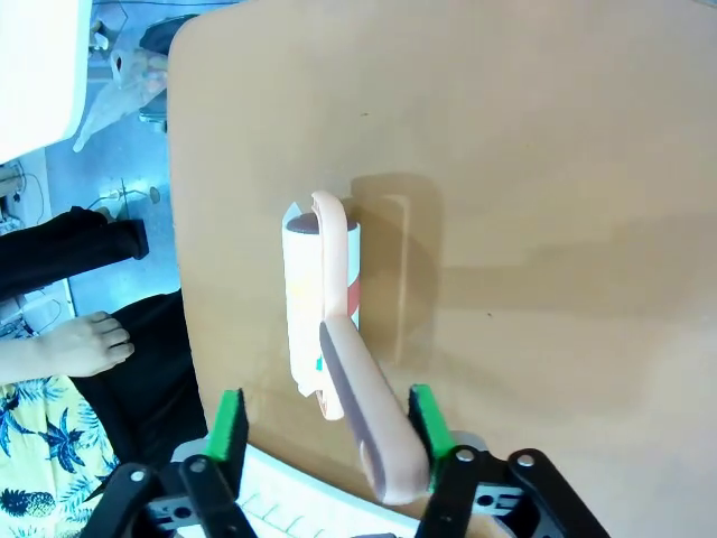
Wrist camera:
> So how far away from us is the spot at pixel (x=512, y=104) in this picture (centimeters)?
17.1 centimeters.
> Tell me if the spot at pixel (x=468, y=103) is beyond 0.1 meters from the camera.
Yep.
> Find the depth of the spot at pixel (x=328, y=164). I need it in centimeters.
24.2 centimeters.
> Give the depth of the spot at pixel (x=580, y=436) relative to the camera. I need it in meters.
0.206 meters.
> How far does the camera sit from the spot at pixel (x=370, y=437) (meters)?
0.117 meters.
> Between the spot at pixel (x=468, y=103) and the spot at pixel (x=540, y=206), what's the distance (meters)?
0.061 meters.
